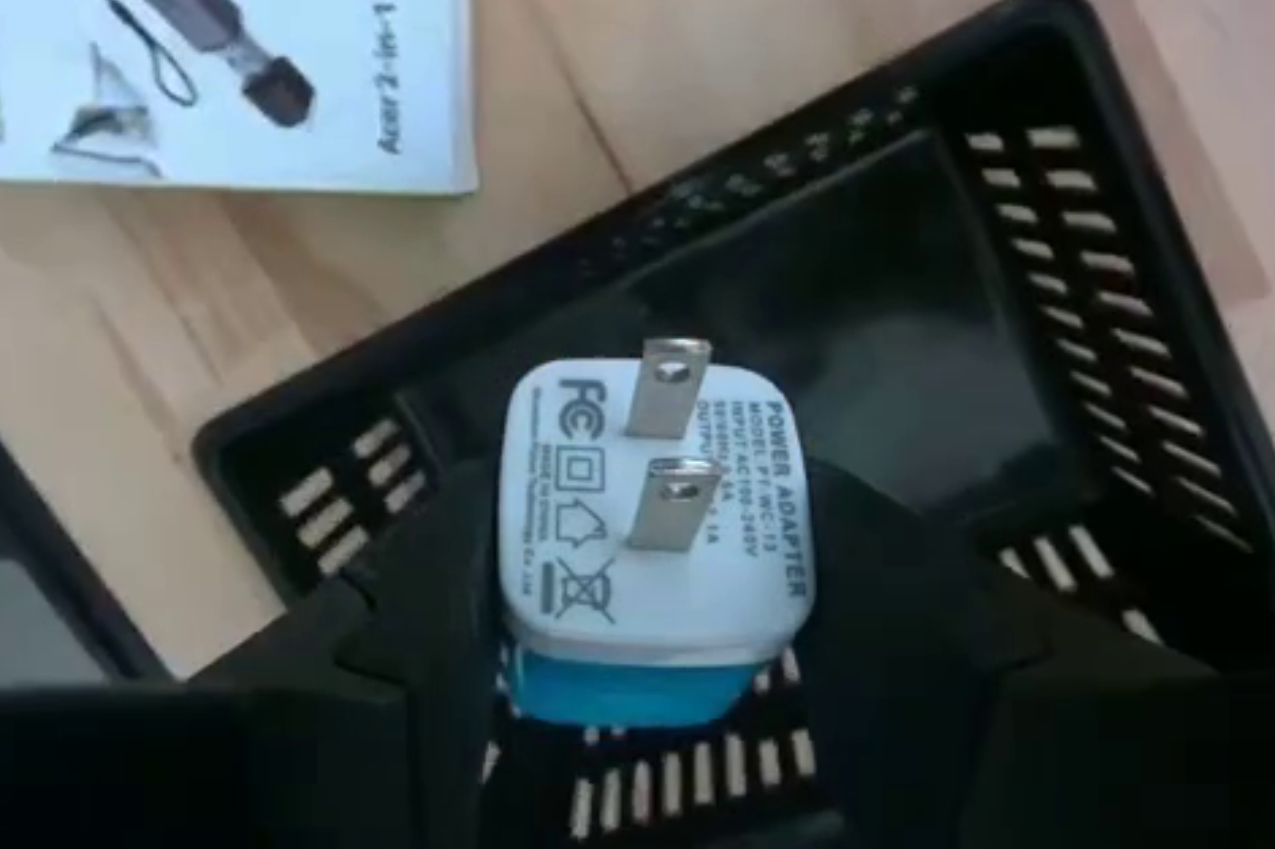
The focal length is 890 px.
To grasp the white plug adapter, the gripper must open about 3 cm.
The segment joining the white plug adapter at column 652, row 470 and the black slotted basket at column 918, row 253 has a length of 12 cm.
From the viewpoint of this photo, the white plug adapter is 9 cm away.
From the look of it, the black slotted basket is 19 cm from the camera.
